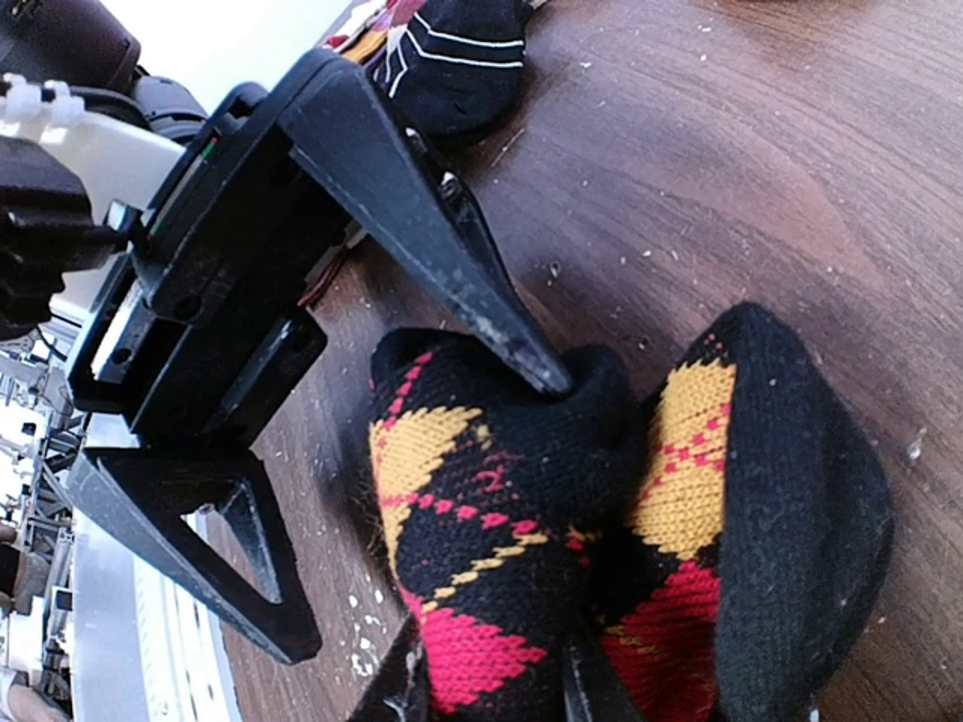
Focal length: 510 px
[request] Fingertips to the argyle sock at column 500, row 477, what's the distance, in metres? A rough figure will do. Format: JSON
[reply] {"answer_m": 0.04}
